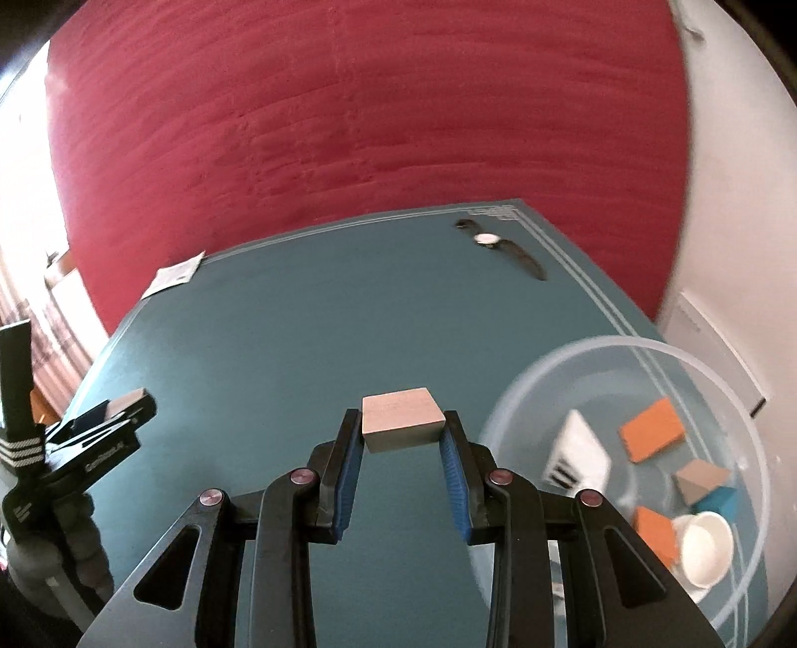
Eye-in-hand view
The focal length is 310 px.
In this image, is the small pale wooden block narrower than 69mm? Answer yes or no. yes
